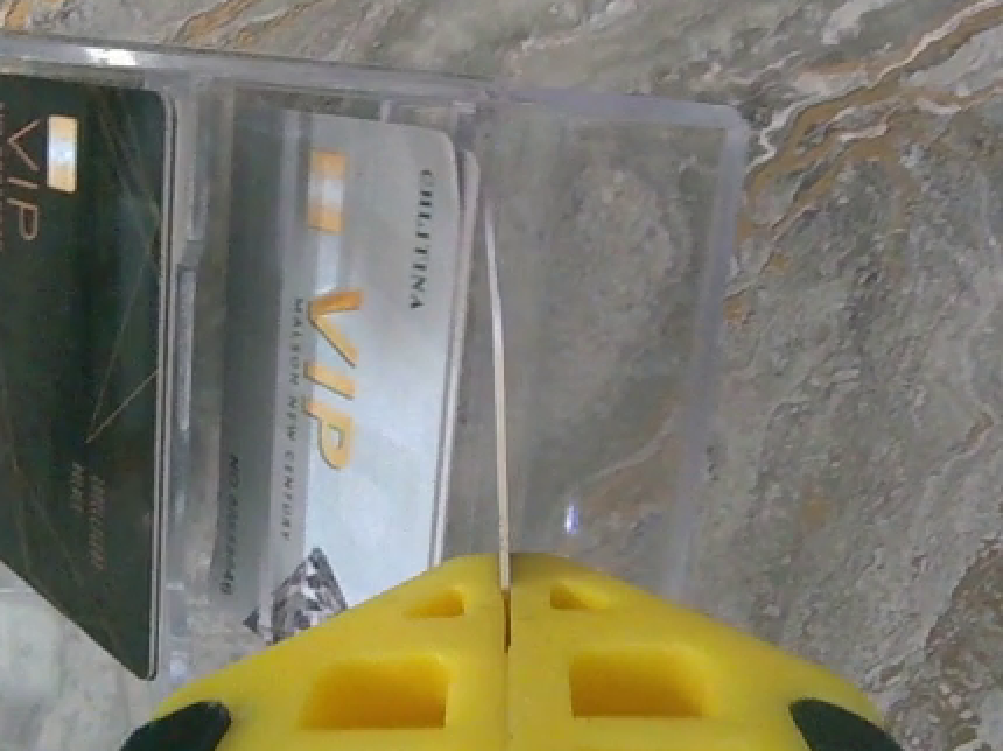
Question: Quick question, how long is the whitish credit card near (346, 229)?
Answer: Approximately 6.2 centimetres.

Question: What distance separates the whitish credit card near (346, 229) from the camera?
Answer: Approximately 11.9 centimetres.

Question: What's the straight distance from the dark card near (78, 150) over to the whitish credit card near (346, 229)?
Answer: Approximately 4.3 centimetres.

